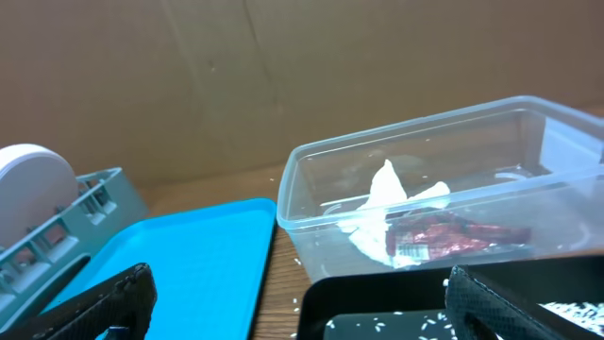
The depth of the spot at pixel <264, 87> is 59 cm.
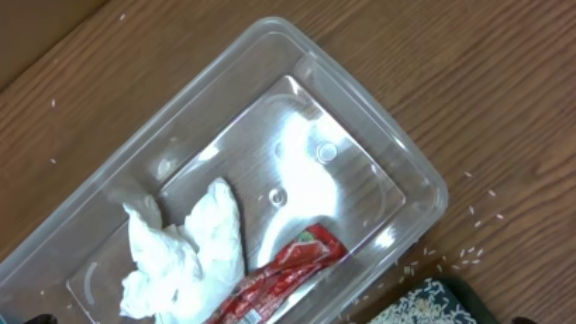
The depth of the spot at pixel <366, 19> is 43 cm.
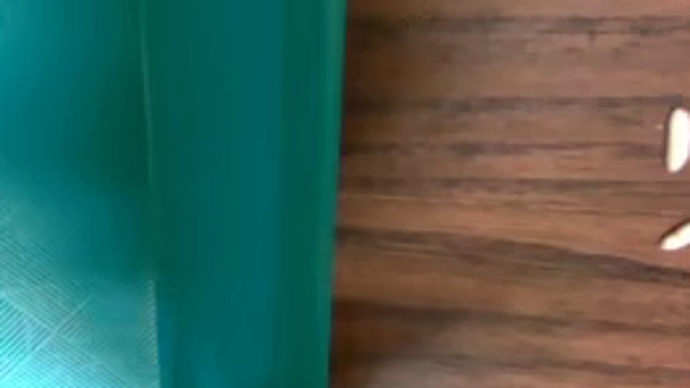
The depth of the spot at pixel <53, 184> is 8 cm.
